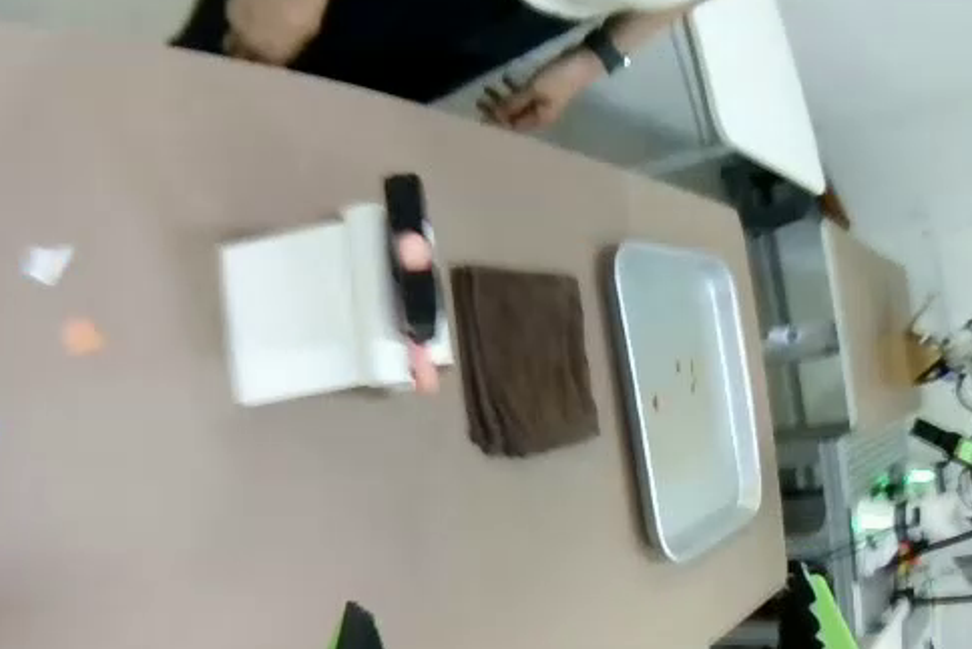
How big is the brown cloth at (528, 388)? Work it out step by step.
Actual size ~ 16.3 cm
Edge pixels: (512, 272), (537, 453)
Size in the image = sqrt((537 - 512)**2 + (453 - 272)**2) = 183 px
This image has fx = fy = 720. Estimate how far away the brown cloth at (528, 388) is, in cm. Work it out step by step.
Depth = focal length * actual size / size in the image = 720 * 16.3 / 183 = 64.1 cm
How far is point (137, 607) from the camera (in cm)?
35.9
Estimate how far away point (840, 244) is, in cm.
205.0
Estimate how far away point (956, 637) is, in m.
3.22
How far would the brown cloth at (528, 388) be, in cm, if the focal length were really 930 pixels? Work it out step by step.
Depth = focal length * actual size / size in the image = 930 * 16.3 / 183 = 82.8 cm
